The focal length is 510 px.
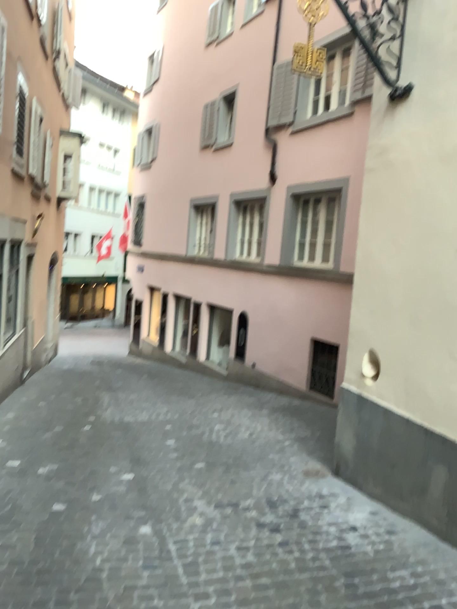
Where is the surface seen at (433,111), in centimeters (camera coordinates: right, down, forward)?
(153, -144, 382)

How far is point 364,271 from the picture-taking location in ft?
15.3

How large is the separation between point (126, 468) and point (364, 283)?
2824 mm

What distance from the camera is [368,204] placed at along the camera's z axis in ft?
15.0

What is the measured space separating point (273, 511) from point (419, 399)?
142 centimetres

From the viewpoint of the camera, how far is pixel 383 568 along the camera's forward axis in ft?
10.3

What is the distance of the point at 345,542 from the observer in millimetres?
3506

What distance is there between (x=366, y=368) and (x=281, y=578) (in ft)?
6.71

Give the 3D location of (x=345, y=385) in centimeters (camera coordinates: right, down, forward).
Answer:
(110, 79, 483)

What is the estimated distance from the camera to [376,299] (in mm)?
4484

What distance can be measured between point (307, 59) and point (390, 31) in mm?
772

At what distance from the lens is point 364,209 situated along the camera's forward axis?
4.61m

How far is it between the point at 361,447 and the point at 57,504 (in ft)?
8.52

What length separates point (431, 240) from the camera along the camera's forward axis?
12.5 feet

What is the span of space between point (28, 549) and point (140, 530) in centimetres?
75

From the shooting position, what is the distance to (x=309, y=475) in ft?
15.6

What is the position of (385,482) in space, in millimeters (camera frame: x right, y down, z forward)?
(1278, 1476, 4160)

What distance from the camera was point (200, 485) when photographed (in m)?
4.45
